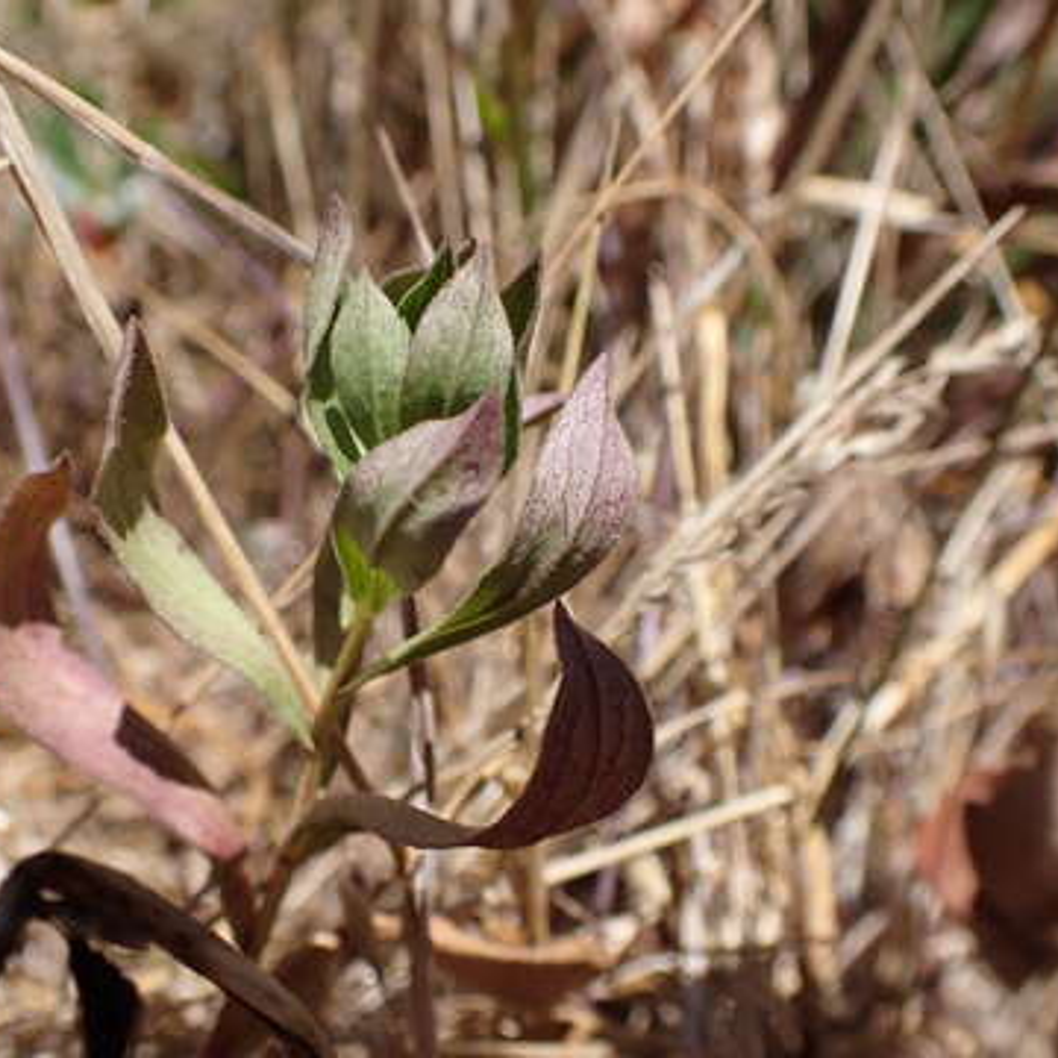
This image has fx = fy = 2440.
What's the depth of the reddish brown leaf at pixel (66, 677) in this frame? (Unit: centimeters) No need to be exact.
The reddish brown leaf at pixel (66, 677) has a depth from the camera of 18 centimeters.
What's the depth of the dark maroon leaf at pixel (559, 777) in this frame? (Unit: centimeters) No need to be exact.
The dark maroon leaf at pixel (559, 777) has a depth from the camera of 15 centimeters.
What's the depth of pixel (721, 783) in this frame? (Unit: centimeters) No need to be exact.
Pixel (721, 783) has a depth from the camera of 23 centimeters.
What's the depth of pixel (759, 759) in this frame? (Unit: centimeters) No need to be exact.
Pixel (759, 759) has a depth from the camera of 23 centimeters.
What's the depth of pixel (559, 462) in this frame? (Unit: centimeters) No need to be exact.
Pixel (559, 462) has a depth from the camera of 15 centimeters.
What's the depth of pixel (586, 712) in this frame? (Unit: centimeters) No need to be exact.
Pixel (586, 712) has a depth from the camera of 15 centimeters.
